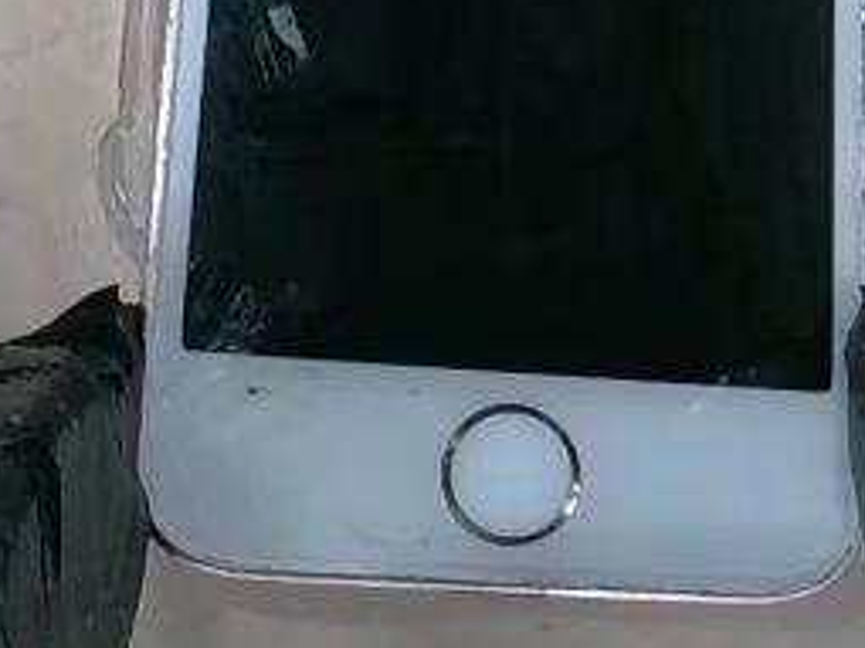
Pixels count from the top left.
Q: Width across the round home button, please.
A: 1.0 centimeters
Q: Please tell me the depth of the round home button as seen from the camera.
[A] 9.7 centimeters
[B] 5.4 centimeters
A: A
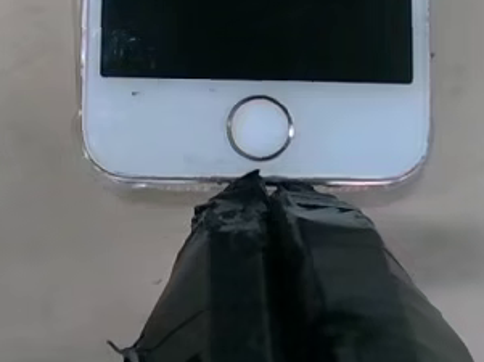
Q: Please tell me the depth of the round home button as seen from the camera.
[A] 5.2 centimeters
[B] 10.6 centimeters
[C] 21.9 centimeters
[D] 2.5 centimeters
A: B
